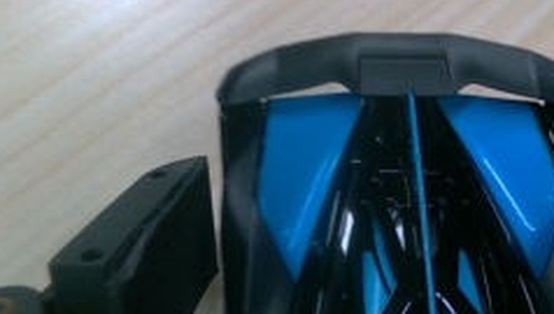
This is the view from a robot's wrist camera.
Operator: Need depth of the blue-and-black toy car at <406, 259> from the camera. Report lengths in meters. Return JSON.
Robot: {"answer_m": 0.074}
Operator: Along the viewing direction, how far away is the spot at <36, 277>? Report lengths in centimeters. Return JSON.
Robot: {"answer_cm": 11.3}
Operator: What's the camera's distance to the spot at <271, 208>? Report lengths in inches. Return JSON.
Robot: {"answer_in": 3.1}
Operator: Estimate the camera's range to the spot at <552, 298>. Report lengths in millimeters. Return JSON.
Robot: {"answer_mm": 67}
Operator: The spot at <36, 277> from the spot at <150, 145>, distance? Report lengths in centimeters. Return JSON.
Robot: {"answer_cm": 3.7}
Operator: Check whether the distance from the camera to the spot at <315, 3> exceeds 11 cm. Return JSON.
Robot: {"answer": true}
